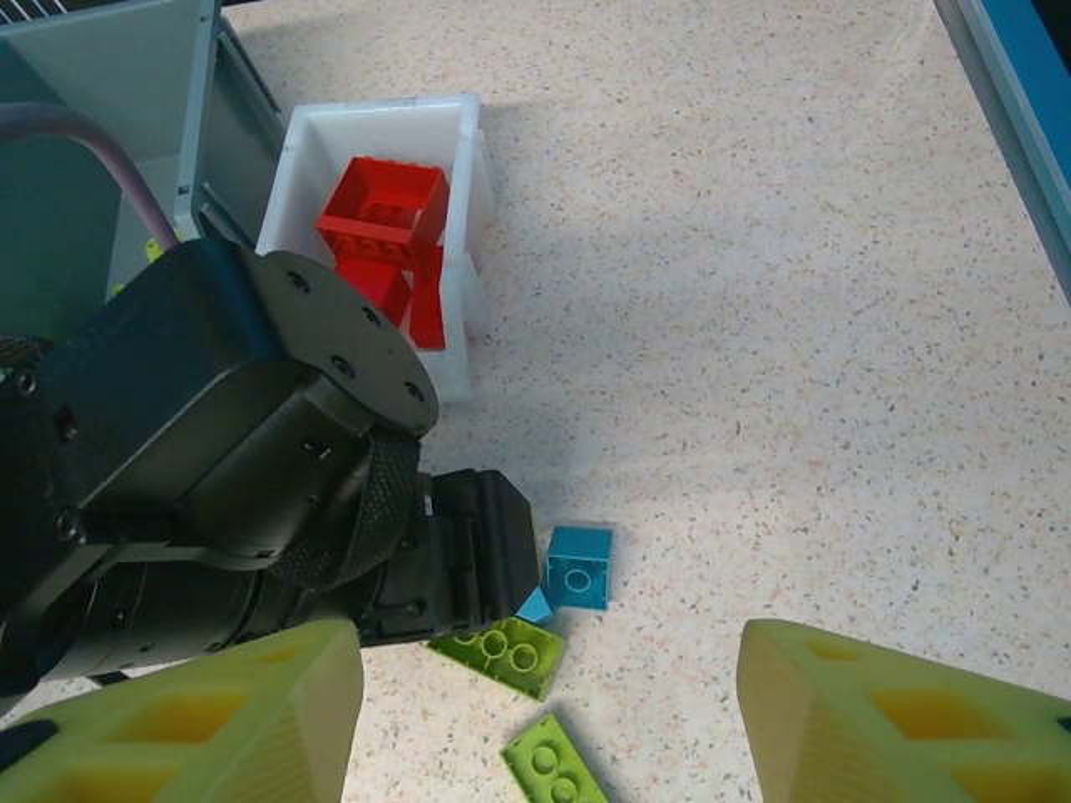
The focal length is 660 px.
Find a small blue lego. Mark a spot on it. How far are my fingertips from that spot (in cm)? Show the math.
Where the fingertips would meet: at (547, 651), depth ~ 9.3 cm
Small blue lego: at (578, 556), depth ~ 32.7 cm
Forward = object depth - fingertip depth = 32.7 - 9.3 = 23.4 cm
Right of the fingertips ~ 1.9 cm
Down from the fingertips ~ 3.9 cm
Total distance = sqrt(forward**2 + right**2 + down**2) = sqrt(23.4**2 + 1.9**2 + 3.9**2) = 23.8 cm
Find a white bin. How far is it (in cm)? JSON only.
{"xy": [414, 129], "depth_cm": 40.9}
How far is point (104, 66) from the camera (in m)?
0.438
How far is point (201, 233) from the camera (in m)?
0.342
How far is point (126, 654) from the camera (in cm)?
15.6
